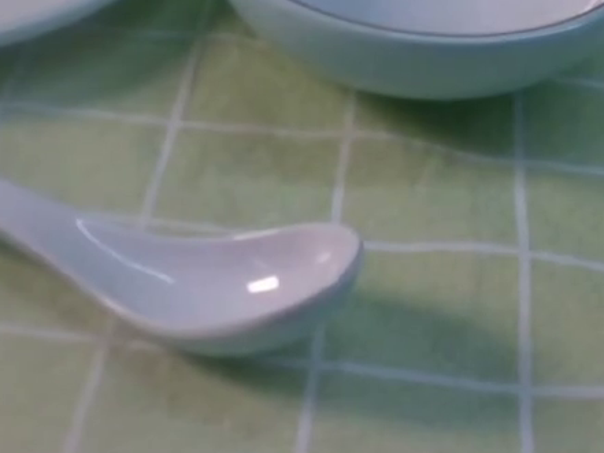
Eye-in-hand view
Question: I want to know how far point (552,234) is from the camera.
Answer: 316 mm

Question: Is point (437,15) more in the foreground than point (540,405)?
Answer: Nope

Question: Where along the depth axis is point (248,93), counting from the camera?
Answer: 353 mm

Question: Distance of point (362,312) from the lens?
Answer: 295 mm

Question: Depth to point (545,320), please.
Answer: 295 mm

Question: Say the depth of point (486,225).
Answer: 318 mm

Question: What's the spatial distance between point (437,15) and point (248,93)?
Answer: 70 mm

